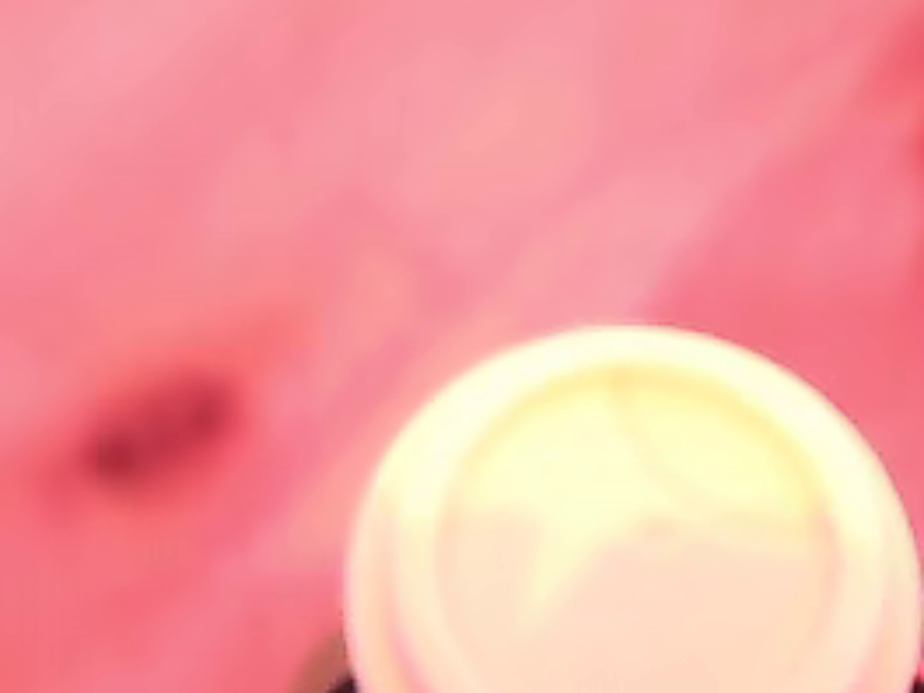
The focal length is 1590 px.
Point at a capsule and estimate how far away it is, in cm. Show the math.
Position in the image: (635, 603)
Endpoints: (344, 607), (922, 607)
Size in pixels = 922 - 344 = 578 px
True size: about 3.5 cm
Distance from the camera = focal length * true size / size in pixels = 1590 * 3.5 / 578 = 9.6 cm
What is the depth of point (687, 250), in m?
0.178
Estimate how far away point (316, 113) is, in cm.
18.2
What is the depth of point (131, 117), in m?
0.181
